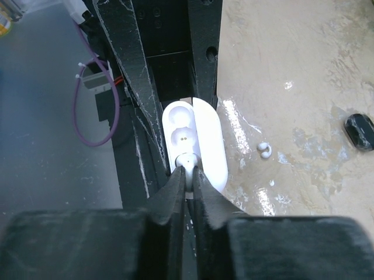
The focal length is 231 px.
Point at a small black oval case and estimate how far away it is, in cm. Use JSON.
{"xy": [359, 131], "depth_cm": 37.3}
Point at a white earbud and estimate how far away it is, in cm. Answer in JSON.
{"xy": [186, 159], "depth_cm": 14.5}
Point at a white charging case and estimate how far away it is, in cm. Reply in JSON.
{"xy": [204, 137], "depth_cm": 13.6}
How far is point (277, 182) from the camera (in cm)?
38.7
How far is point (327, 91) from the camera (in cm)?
42.7
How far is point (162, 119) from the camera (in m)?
0.158
